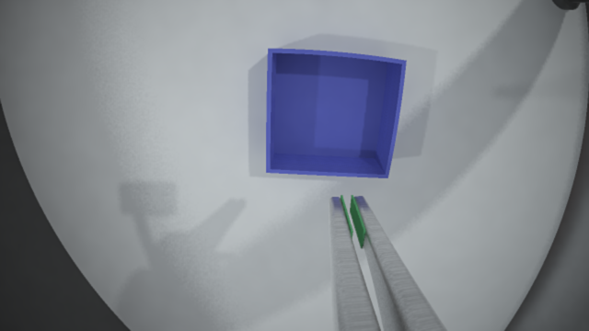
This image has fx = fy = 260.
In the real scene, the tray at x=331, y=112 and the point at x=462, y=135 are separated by 17 centimeters, point to point.
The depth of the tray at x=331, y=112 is 27 centimeters.
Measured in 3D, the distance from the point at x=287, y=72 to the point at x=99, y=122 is 25 centimeters.
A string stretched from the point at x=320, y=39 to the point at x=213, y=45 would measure 11 centimeters.
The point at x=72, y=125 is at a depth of 28 centimeters.
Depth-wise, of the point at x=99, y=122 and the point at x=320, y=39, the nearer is the point at x=320, y=39.
